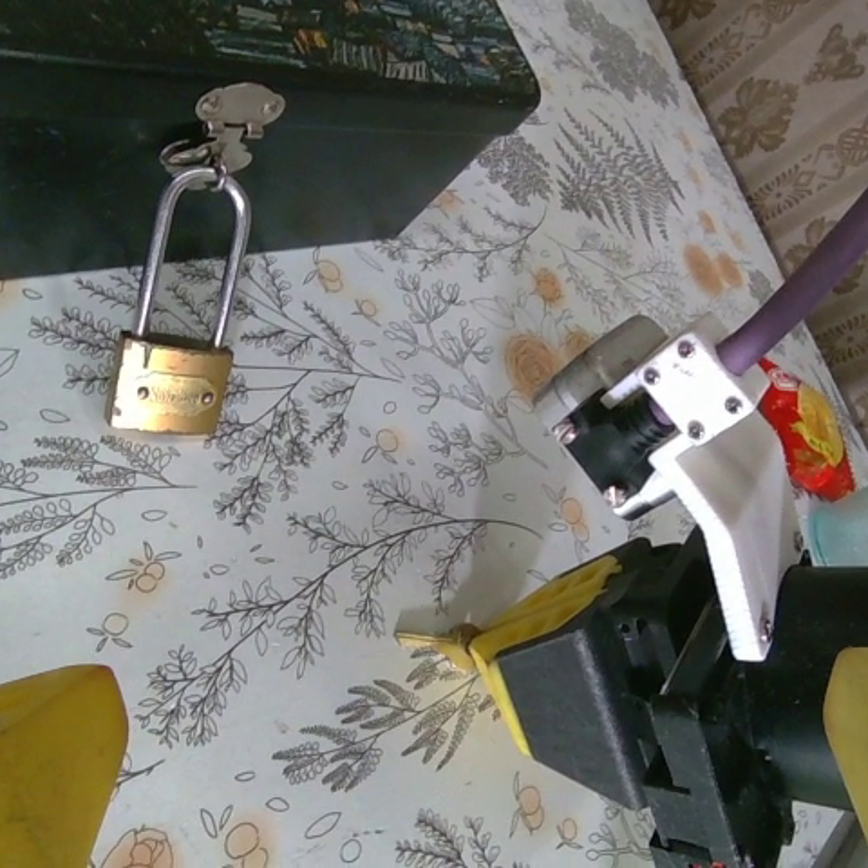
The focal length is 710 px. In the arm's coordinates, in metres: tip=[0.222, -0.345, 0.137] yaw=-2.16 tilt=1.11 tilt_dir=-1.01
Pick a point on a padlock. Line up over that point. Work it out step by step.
Padlock: at (167, 384)
Going straight down, the gripper lands at: (170, 756)
Error right in the picture ≈ -0.026 m
Error up in the picture ≈ 0.090 m
Picture right, in the arm's axes = (cos(yaw), sin(yaw)) = (cos(-2.16), sin(-2.16)) = (-0.556, -0.831)
Picture up, in the arm's axes = (-sin(yaw), cos(yaw)) = (0.831, -0.556)
Move = error right × picture right + error up × picture up = -0.026 × (-0.556, -0.831) + 0.090 × (0.831, -0.556) = (0.089, -0.028) m
Target = tip + move = (0.222, -0.345) + (0.089, -0.028) = (0.311, -0.373) m
Distance to move = √(0.089² + (-0.028)²) = 0.093 m
Lined up already (within 0.02 m)? 0.093 ≥ 0.02, so no
